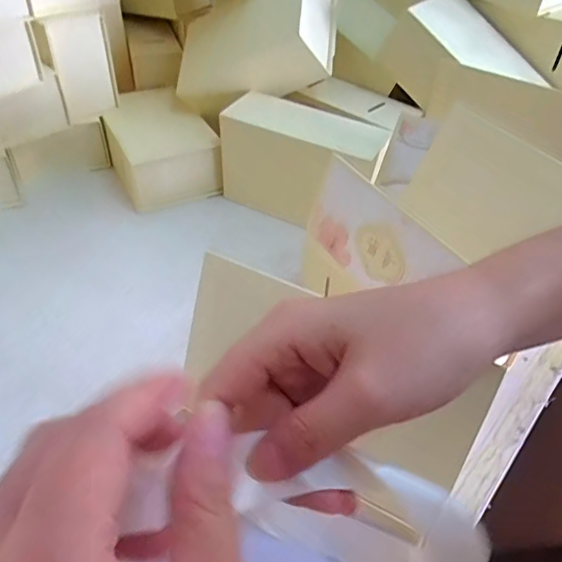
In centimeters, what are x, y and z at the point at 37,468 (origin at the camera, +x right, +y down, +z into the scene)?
(-5.5, 4.2, 11.7)

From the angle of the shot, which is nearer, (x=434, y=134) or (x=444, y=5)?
(x=434, y=134)

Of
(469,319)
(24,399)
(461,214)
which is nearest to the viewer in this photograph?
(469,319)

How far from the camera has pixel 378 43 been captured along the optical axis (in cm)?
52.3

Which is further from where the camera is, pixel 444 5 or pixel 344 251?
pixel 444 5

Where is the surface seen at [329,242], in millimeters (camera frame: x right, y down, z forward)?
(38, -30, 406)

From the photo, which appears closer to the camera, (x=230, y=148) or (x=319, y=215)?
(x=319, y=215)

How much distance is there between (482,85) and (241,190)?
0.254m

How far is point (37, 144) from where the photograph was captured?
1.792 feet

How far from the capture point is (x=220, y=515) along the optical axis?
12.9cm

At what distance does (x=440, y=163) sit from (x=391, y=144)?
50 mm

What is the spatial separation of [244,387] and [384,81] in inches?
17.68

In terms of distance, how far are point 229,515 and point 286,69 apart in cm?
45.7

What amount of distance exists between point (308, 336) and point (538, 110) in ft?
1.250

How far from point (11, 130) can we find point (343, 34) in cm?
35.6

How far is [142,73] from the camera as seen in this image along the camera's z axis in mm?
615

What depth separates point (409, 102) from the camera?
522 mm

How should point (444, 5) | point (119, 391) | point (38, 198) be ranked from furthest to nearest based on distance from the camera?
1. point (38, 198)
2. point (444, 5)
3. point (119, 391)

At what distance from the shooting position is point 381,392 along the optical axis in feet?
0.533

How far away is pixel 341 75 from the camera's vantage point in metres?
0.572

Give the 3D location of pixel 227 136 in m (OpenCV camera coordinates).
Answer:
(-0.054, -0.146, 0.520)

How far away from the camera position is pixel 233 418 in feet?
0.615

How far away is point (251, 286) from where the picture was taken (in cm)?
27.0
